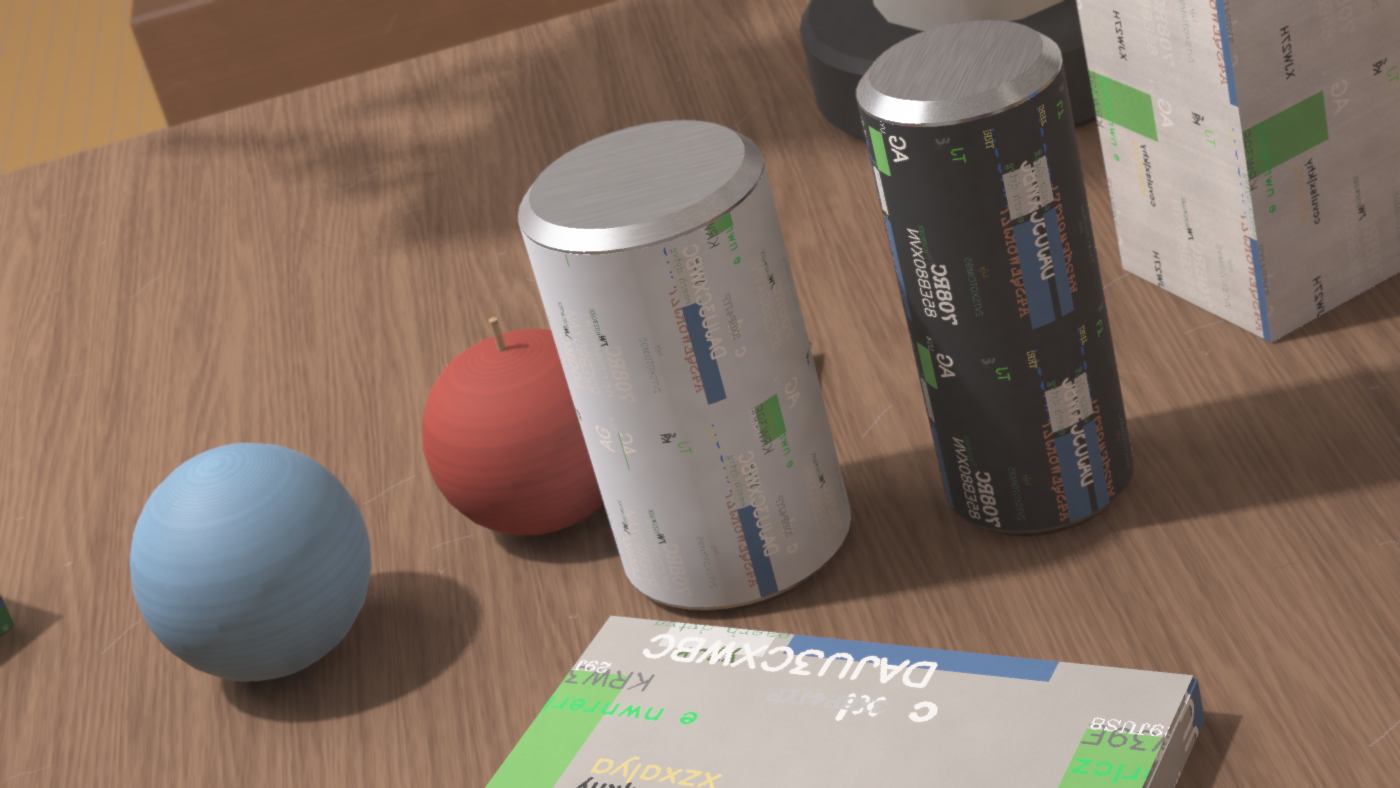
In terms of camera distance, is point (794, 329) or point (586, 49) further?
point (586, 49)

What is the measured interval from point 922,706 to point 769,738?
0.126 feet

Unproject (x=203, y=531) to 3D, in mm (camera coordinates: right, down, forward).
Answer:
(-133, 37, 704)

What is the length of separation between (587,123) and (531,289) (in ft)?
0.419

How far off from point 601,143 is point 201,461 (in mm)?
142

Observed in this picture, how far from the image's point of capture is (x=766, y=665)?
26.43 inches

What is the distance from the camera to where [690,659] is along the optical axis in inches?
26.81

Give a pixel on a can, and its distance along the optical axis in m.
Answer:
(688,363), 0.674 m

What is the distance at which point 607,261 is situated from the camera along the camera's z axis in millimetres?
659

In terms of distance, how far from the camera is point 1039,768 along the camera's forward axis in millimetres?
613

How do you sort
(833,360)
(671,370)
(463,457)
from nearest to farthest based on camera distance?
(671,370)
(463,457)
(833,360)

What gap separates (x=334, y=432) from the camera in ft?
2.805

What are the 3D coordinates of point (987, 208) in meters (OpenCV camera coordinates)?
(0.072, -0.047, 0.658)

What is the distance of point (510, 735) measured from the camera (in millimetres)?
694

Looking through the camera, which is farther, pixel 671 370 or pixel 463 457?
pixel 463 457

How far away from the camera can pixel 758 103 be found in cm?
99.4

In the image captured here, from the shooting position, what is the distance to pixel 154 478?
0.857 metres
